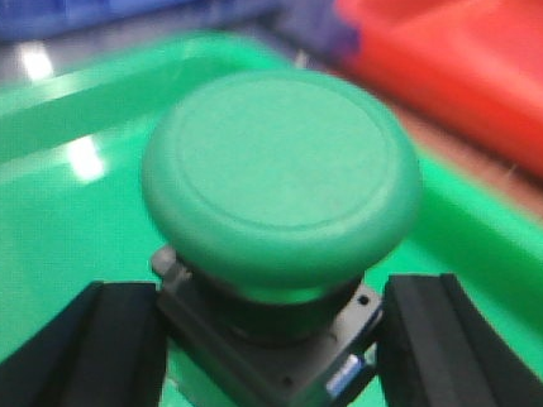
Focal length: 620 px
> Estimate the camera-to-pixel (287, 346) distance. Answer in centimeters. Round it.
About 10cm.
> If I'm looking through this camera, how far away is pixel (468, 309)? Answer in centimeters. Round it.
Looks like 11cm.
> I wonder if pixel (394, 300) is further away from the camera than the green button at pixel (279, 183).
yes
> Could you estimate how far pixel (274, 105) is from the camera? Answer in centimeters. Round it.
The depth is 9cm.
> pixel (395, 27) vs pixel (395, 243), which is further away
Pixel (395, 27) is more distant.
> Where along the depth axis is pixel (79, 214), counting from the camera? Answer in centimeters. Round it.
Roughly 27cm.
